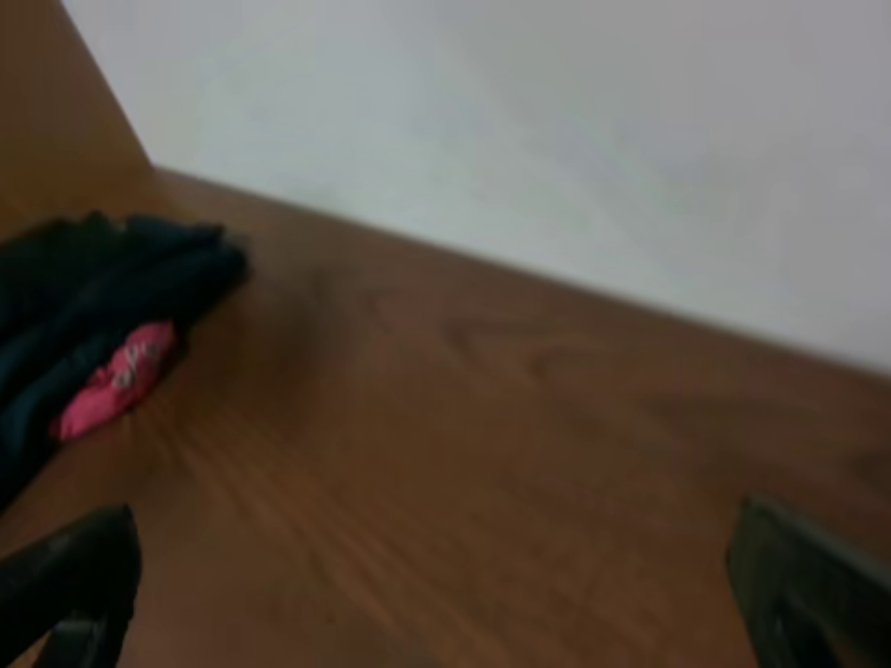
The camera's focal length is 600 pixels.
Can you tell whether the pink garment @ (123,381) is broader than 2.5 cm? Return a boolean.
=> true
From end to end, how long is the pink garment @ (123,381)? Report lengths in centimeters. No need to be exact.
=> Around 14 cm, longest side.
